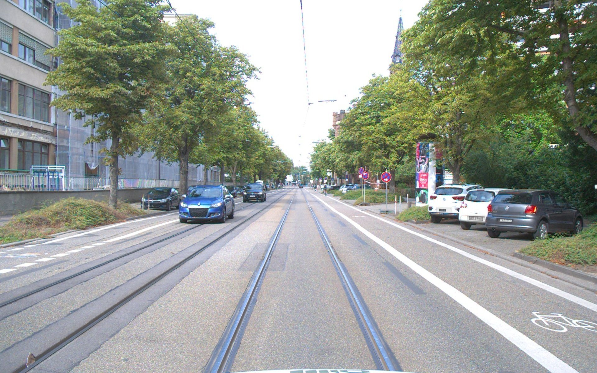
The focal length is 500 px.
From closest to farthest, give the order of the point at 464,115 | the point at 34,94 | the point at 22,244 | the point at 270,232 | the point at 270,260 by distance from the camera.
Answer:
the point at 270,260 → the point at 22,244 → the point at 270,232 → the point at 464,115 → the point at 34,94

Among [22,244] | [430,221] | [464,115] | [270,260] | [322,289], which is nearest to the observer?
[322,289]

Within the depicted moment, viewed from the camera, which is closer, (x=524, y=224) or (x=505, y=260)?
(x=505, y=260)

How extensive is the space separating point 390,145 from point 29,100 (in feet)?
98.0

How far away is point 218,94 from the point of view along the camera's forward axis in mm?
34131

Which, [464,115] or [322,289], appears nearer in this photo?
[322,289]

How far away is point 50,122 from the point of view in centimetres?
4395

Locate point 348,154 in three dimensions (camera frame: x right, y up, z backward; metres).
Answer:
(6.21, 3.81, -69.73)

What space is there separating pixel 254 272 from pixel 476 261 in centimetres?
506

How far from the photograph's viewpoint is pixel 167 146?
35.1m

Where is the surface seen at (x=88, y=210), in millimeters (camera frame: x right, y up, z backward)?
(-8165, -979, -19100)

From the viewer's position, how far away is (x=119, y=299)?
6712mm

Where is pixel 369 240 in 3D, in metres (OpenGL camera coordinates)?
(1.88, -1.55, -14.28)

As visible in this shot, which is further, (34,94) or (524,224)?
(34,94)

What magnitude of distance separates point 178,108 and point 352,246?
77.5 feet

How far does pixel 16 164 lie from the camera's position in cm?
3847

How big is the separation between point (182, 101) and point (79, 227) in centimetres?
2031

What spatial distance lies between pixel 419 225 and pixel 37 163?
37.1m

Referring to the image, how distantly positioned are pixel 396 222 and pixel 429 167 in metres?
7.10

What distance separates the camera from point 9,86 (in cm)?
3820

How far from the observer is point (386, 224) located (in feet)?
67.7

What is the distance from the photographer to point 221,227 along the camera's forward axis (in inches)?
703

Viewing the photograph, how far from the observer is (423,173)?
94.4 feet
